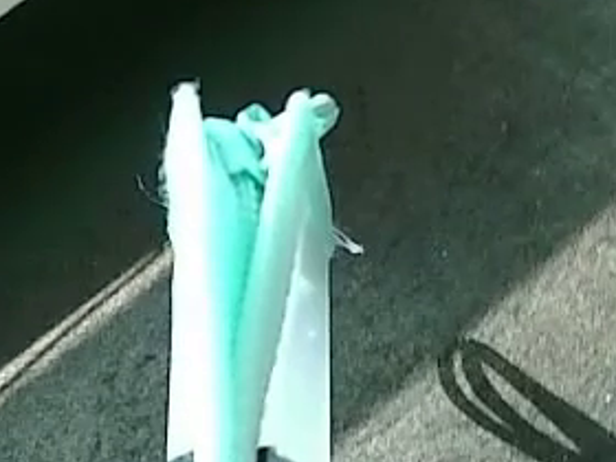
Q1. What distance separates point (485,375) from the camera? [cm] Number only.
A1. 34.8

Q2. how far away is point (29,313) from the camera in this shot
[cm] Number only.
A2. 40.5

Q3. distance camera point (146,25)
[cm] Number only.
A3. 49.8

